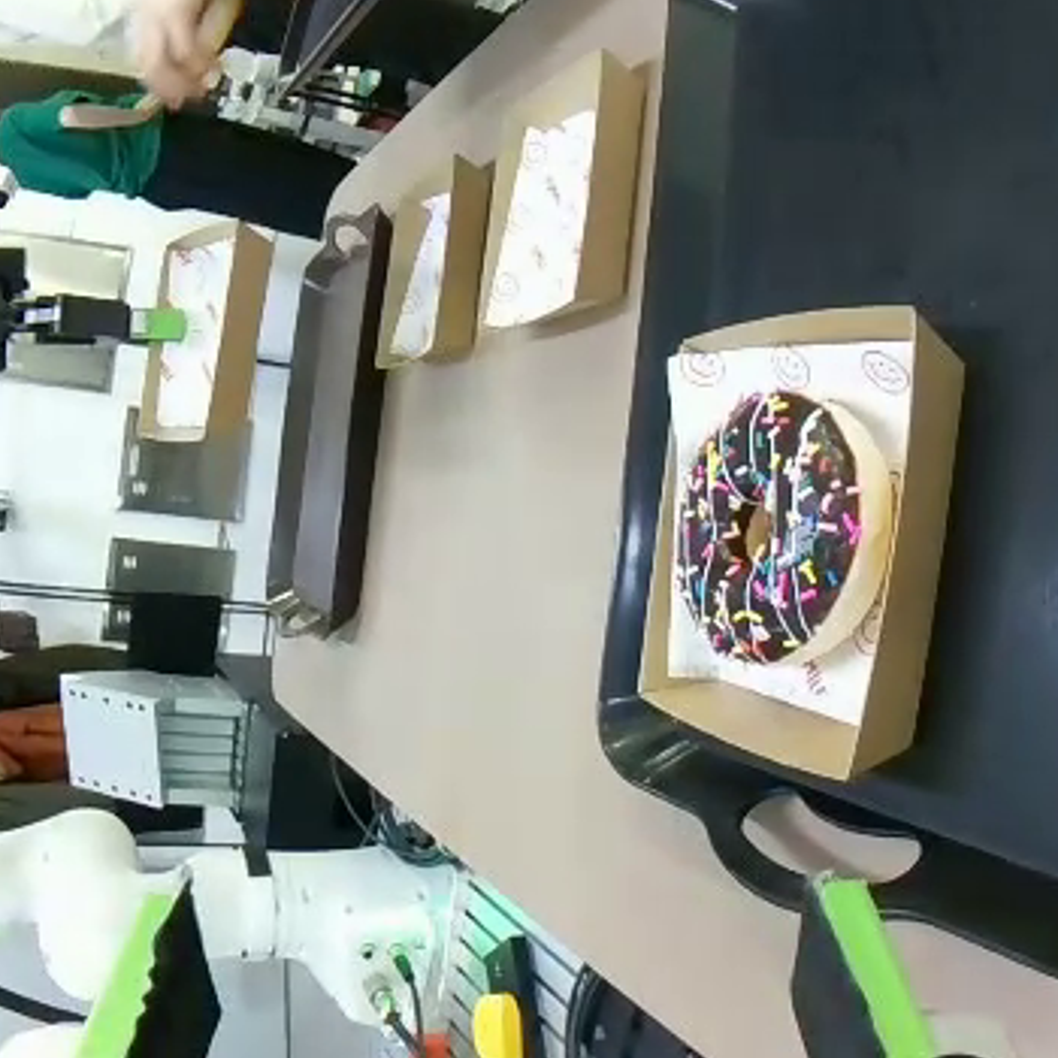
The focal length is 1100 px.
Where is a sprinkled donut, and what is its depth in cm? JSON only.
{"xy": [781, 533], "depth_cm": 34.8}
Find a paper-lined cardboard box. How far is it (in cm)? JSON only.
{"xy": [572, 149], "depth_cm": 58.0}
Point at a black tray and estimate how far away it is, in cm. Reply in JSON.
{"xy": [941, 98], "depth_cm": 33.3}
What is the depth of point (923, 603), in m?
0.322
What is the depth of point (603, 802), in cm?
52.9
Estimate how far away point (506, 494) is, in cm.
66.7
